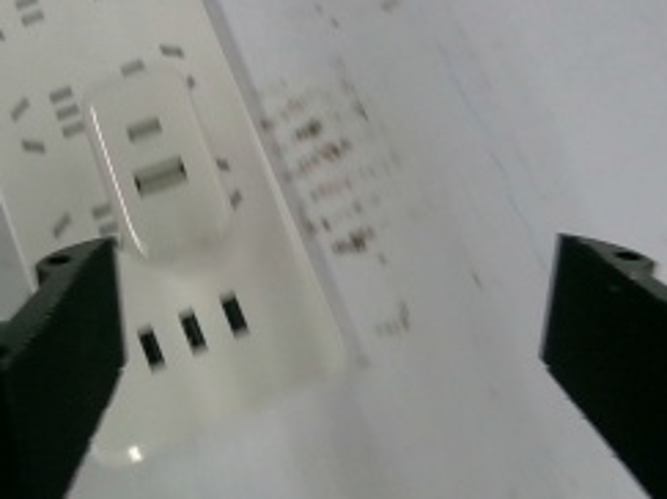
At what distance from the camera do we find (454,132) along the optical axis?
23.3 cm

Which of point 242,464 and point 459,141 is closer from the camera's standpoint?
point 242,464

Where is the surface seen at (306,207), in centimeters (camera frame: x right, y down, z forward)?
(-1.1, -1.6, 22.2)

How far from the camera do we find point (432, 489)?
0.216m

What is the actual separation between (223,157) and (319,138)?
4.7 centimetres

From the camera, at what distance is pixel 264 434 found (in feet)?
0.693

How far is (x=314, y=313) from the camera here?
19.0 cm

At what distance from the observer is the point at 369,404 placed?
0.217 meters

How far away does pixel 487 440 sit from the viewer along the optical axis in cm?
22.0

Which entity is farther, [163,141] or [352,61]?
[352,61]

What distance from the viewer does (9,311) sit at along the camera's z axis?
0.205 m

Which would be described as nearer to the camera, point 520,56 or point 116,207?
point 116,207

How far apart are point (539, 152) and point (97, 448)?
189 millimetres

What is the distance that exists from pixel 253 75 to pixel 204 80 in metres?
0.035

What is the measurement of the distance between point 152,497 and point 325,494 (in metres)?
0.060

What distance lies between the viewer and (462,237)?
0.229 meters

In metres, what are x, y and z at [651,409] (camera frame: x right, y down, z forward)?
(0.041, 0.021, 0.082)
